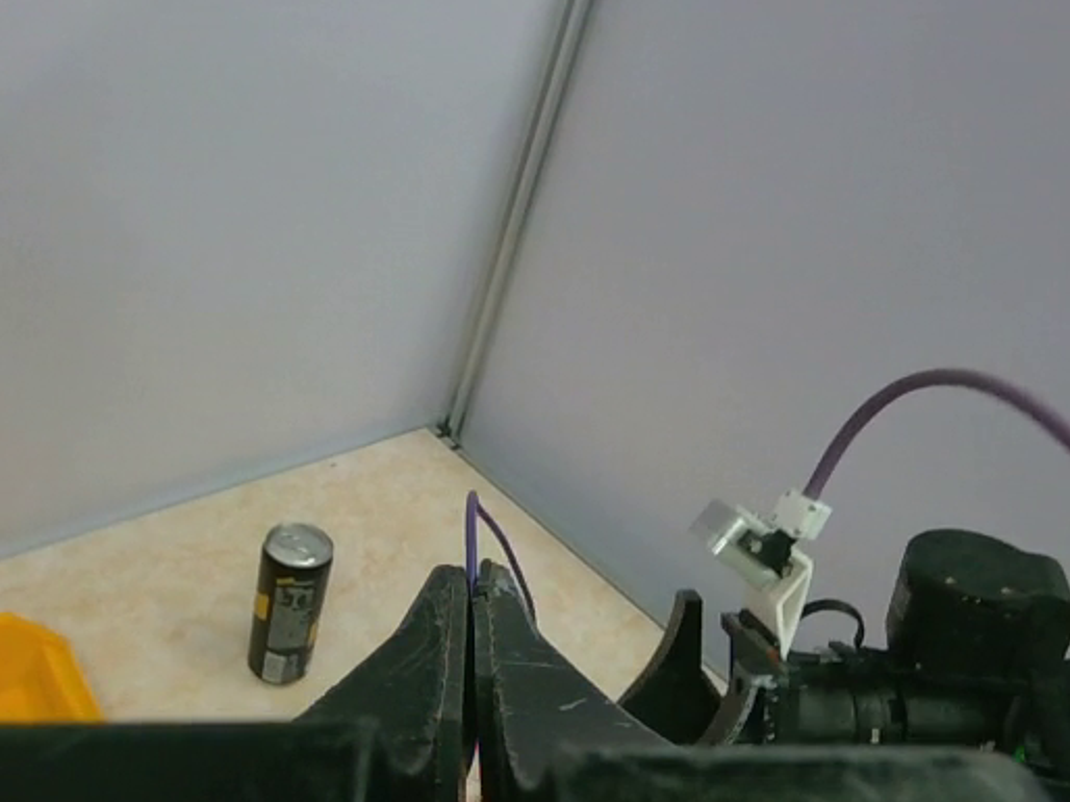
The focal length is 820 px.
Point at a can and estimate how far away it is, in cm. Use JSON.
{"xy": [298, 550], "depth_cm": 64.8}
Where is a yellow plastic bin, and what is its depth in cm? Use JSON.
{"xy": [3, 667], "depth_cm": 62.9}
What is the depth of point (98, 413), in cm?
74.9
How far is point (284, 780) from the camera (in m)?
0.033
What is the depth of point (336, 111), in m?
0.734
